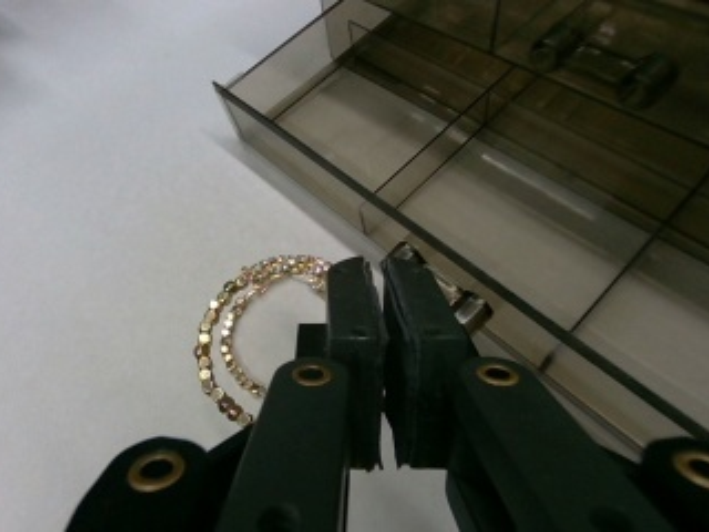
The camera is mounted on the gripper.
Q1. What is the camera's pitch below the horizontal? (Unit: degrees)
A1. Roughly 59 deg

